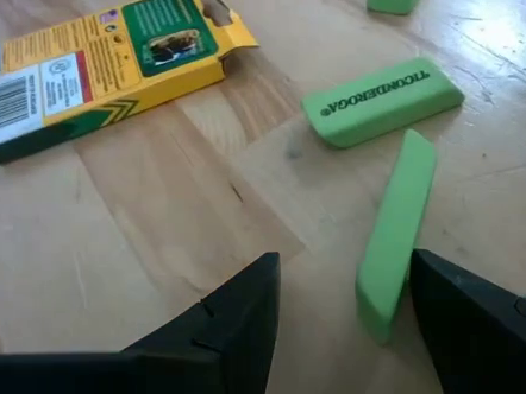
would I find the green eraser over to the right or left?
right

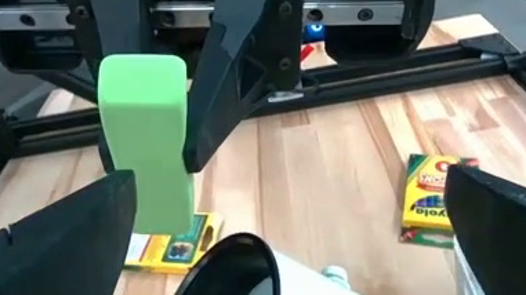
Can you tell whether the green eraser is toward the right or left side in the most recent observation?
left

